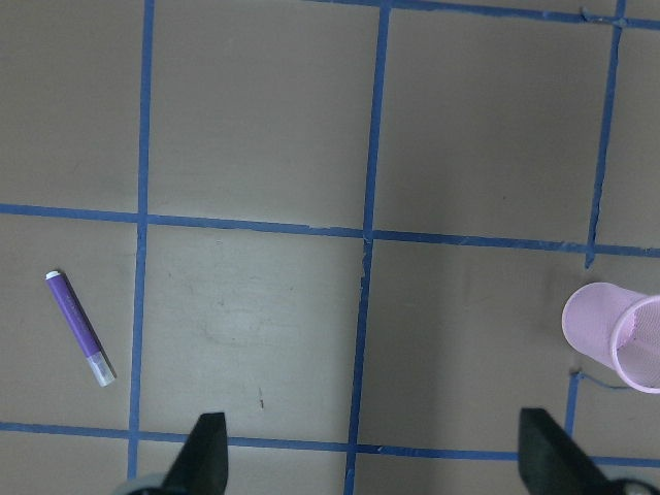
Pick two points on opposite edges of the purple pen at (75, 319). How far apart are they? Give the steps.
True span ≈ 13.5 cm
Edges: (51, 271), (108, 384)
Apparent span = √((108 − 51)² + (384 − 271)²) = 127 px
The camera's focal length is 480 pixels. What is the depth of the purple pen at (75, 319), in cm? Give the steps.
Depth = focal length × true span / apparent span = 480 × 13.5 / 127 = 51.0 cm
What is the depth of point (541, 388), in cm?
52.9
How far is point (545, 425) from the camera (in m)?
0.131
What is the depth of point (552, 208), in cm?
51.1
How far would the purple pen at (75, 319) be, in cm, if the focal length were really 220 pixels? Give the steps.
Depth = focal length × true span / apparent span = 220 × 13.5 / 127 = 23.4 cm
